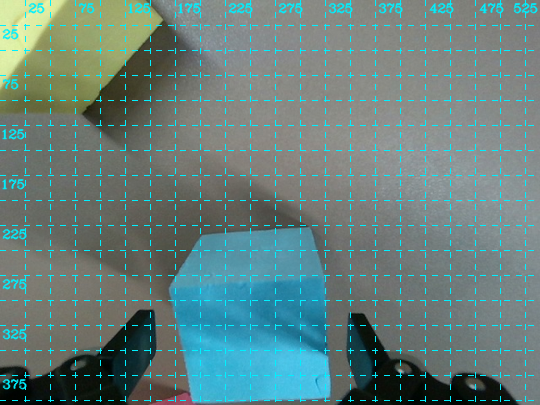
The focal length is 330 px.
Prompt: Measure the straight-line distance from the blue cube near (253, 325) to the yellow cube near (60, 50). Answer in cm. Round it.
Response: Close to 12 centimetres.

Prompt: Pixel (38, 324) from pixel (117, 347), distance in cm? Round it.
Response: Close to 13 centimetres.

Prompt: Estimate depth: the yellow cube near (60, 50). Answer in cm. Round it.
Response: It's about 11 centimetres away.

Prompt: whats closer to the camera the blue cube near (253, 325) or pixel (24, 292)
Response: Going with the blue cube near (253, 325).

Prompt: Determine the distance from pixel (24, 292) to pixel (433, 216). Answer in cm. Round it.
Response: Close to 25 centimetres.

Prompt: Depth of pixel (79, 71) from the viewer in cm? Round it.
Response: Around 13 centimetres.

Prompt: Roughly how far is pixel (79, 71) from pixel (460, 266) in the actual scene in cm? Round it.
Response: They're about 21 centimetres apart.

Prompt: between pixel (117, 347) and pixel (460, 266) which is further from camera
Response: Pixel (460, 266) lies farther out.

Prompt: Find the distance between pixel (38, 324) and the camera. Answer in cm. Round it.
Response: The depth is 20 centimetres.

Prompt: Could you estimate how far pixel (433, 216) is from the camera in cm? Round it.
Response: 18 centimetres.

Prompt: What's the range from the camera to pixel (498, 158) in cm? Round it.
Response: That's 17 centimetres.

